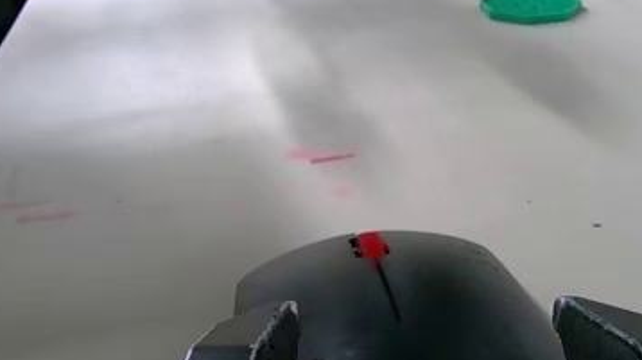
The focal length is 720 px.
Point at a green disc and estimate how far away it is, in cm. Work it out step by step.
Position in the image: (510, 4)
Edges: (481, 6), (581, 6)
Apparent size = 581 - 481 = 100 px
Real size ~ 4.4 cm
Distance from the camera = focal length * real size / apparent size = 720 * 4.4 / 100 = 31.7 cm
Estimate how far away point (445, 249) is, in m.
0.132
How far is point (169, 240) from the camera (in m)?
0.187
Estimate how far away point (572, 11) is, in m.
0.308
